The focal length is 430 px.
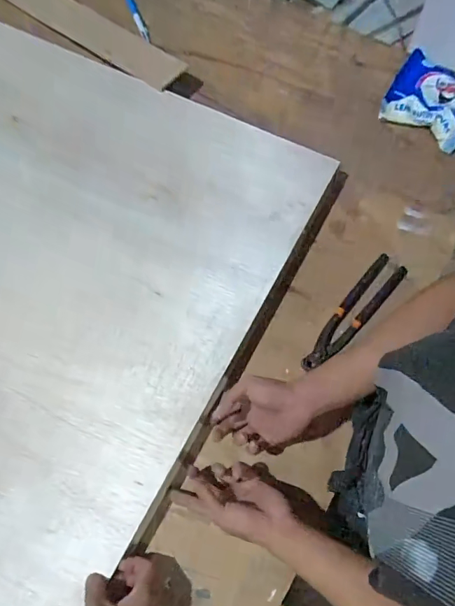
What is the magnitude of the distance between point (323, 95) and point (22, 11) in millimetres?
577

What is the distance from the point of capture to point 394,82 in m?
0.770

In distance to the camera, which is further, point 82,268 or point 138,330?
point 82,268

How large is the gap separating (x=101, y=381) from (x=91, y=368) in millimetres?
25

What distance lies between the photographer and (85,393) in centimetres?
59.0

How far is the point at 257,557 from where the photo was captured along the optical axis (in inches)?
20.29

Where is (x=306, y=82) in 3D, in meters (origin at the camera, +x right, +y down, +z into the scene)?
(0.141, -0.365, 0.824)

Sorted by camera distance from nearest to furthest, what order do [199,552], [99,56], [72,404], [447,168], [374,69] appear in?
1. [199,552]
2. [72,404]
3. [447,168]
4. [374,69]
5. [99,56]

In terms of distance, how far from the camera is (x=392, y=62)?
0.802 metres

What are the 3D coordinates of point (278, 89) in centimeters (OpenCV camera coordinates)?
(9.4, -35.7, 83.5)

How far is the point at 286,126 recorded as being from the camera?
0.822m

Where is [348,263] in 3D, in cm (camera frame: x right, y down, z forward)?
(19.1, -5.6, 68.9)

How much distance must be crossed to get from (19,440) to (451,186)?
2.441ft

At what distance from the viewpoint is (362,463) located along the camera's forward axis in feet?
1.419

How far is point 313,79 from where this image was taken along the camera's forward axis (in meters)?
0.820

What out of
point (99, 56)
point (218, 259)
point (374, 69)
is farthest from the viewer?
point (99, 56)

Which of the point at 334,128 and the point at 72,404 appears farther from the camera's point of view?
the point at 334,128

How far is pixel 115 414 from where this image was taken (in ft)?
1.886

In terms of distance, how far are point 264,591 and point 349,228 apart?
54.4 cm

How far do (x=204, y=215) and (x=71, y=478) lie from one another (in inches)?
16.23

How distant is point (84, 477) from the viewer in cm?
54.9

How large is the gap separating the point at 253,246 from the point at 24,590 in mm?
539
